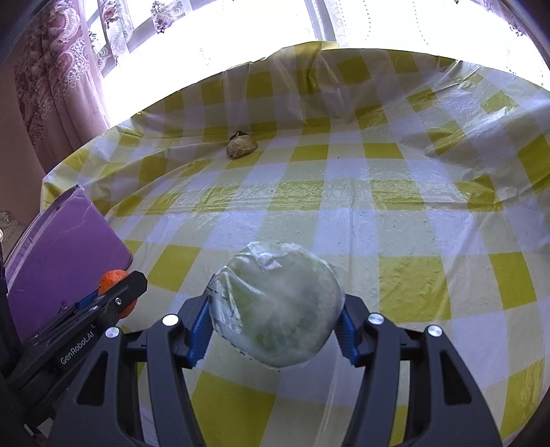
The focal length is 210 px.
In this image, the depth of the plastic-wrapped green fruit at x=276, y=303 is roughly 8.8 cm.
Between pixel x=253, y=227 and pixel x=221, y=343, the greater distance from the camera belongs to pixel x=253, y=227.
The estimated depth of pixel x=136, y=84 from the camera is 43.2 cm.
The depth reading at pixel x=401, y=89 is 28.9 cm.
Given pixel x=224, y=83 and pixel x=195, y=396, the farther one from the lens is pixel x=224, y=83.
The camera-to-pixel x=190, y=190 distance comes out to 32.5 cm.
